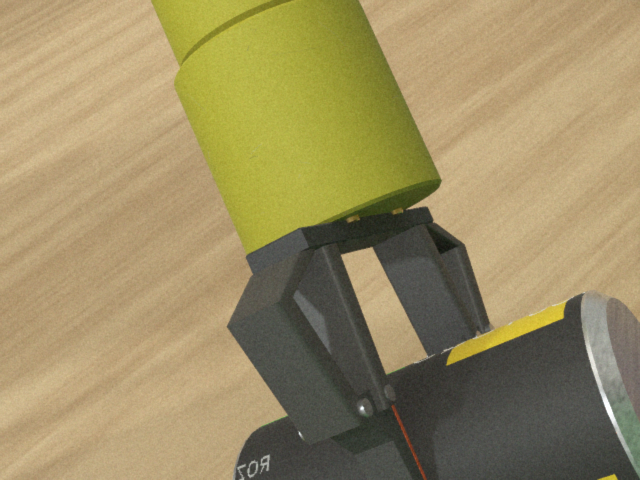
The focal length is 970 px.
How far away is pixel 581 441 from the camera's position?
0.23m

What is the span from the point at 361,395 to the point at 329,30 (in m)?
0.10

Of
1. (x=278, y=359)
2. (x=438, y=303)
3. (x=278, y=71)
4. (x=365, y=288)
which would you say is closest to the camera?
(x=278, y=359)

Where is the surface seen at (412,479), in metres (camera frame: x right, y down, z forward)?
(0.023, 0.060, 0.245)

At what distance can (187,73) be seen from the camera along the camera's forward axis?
278mm

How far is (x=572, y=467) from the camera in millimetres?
235

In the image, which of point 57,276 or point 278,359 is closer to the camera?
point 278,359

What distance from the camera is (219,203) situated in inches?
18.28

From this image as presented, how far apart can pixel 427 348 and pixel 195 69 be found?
0.390 ft

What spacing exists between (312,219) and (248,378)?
0.536 ft

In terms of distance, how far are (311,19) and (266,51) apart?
0.052ft

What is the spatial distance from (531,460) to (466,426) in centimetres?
1.9

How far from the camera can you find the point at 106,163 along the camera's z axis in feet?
1.57

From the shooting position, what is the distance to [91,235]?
45.3cm

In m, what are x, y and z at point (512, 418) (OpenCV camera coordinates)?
(0.048, 0.044, 0.243)

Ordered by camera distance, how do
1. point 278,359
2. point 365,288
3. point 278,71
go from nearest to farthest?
point 278,359
point 278,71
point 365,288

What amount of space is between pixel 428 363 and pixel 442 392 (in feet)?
0.06

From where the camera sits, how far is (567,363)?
240mm

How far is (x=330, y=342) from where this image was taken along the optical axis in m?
0.25

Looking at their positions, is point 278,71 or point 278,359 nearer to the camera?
point 278,359

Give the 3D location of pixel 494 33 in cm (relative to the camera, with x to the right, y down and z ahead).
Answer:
(9.6, -11.3, 53.5)

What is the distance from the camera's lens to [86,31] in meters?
0.53

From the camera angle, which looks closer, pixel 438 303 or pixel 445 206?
pixel 438 303
